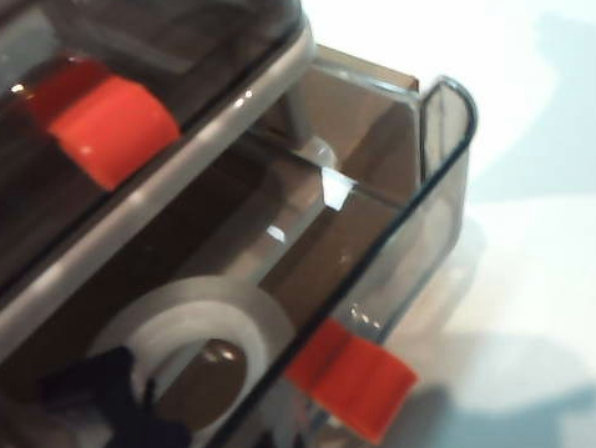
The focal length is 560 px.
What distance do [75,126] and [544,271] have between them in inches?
8.30

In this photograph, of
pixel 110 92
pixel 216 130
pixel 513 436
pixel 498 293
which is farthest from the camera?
pixel 498 293

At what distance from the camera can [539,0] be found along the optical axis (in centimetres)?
36.3

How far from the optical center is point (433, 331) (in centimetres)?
24.2

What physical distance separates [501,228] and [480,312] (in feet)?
0.153

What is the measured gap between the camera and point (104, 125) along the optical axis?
0.343 feet

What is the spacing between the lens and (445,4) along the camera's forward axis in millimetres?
380

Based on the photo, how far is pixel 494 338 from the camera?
0.767ft

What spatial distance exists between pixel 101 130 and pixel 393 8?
1.086 ft

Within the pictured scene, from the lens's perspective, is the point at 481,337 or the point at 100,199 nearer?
the point at 100,199

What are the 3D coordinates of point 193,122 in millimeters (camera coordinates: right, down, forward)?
(-23, -23, 129)

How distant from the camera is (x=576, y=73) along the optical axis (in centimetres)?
31.7

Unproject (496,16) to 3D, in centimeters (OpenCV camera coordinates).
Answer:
(12.9, -13.4, 36.1)

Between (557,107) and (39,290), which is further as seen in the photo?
(557,107)

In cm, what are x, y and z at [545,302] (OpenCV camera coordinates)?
(10.7, 3.4, 23.8)

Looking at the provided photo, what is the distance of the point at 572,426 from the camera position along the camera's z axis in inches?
8.15

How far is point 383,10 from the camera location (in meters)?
0.390

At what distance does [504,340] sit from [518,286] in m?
0.027

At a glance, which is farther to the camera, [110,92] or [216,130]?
[216,130]

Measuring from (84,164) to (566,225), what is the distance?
0.742 ft

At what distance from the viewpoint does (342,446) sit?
221mm

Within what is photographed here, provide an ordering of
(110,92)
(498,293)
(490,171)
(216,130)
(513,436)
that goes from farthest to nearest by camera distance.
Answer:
1. (490,171)
2. (498,293)
3. (513,436)
4. (216,130)
5. (110,92)

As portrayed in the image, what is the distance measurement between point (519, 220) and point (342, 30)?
0.630ft
